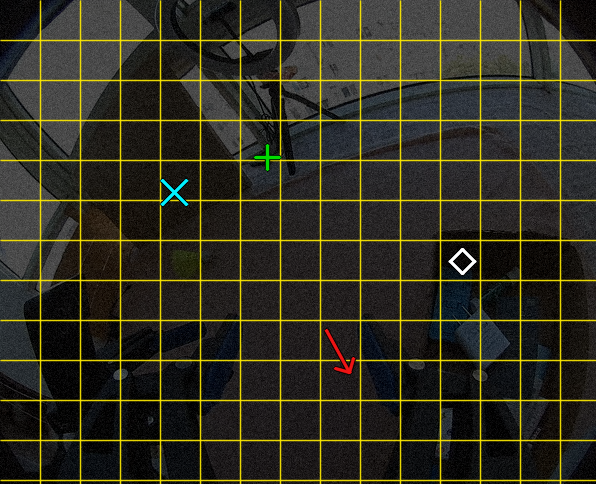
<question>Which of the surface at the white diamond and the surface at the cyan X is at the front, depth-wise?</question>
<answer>surface at the white diamond</answer>
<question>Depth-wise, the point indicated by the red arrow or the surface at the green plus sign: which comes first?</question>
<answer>point indicated by the red arrow</answer>
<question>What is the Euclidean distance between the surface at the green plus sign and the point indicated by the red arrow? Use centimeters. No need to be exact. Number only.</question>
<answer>49</answer>
